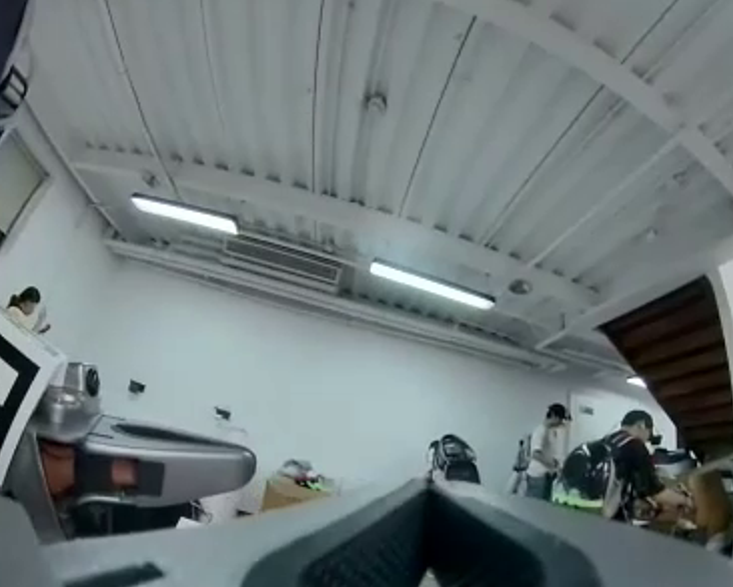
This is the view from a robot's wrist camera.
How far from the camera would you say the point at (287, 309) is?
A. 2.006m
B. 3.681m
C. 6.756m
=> B. 3.681m
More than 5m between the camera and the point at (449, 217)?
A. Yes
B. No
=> B. No
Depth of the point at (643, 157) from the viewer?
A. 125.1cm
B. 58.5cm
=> A. 125.1cm
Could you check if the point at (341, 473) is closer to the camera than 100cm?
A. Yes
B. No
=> B. No
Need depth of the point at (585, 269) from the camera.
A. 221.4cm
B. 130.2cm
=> A. 221.4cm
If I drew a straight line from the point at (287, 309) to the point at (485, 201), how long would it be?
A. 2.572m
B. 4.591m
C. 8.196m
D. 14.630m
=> A. 2.572m
